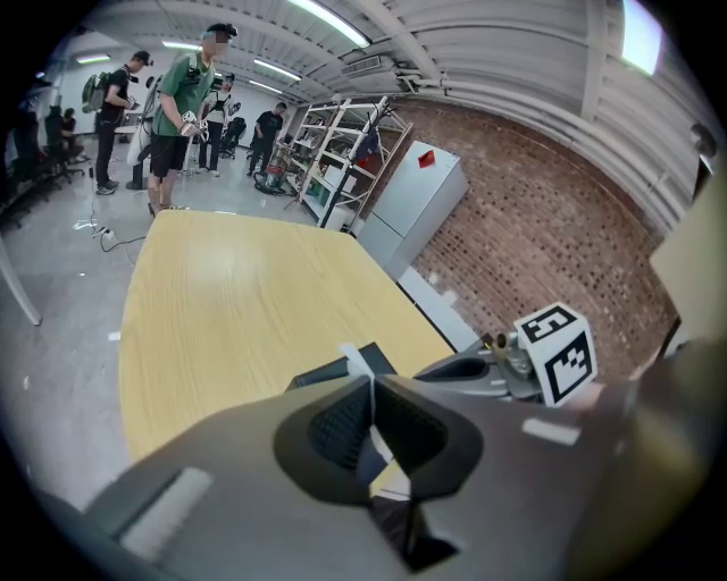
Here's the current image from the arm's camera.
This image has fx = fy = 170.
The segment joining the surface at x=314, y=202 and the box near x=331, y=371 has a length of 304.4 centimetres.
The surface at x=386, y=168 lies at a distance from the surface at x=295, y=269 of about 266.8 centimetres.
The range from the camera to the box near x=331, y=371 is 15.4 centimetres.
From the lens, the surface at x=359, y=254 is about 57.0 centimetres away.
The real-world distance between the surface at x=235, y=190 and the surface at x=359, y=254 is approximately 284.3 centimetres.
